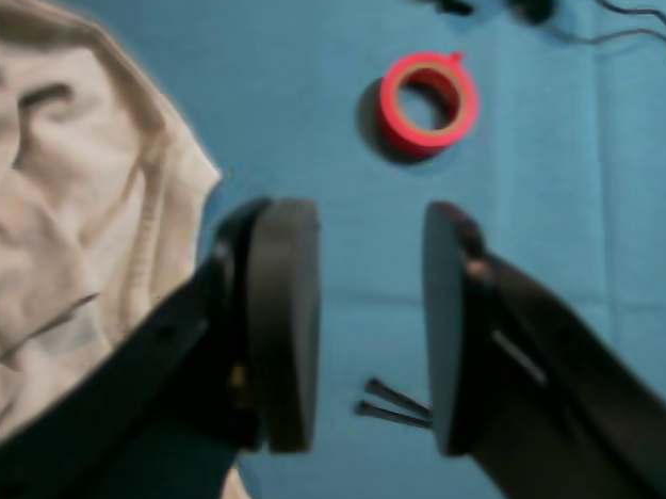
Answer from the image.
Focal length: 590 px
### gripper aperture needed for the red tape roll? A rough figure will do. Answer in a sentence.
That'd be about 5 centimeters.

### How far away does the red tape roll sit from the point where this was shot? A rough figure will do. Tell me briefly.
Close to 26 centimeters.

